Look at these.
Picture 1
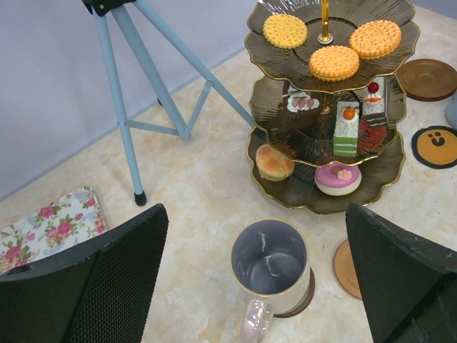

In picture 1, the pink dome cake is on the right.
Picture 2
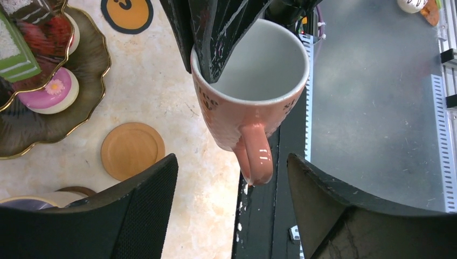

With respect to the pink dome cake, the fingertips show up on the right side of the frame.
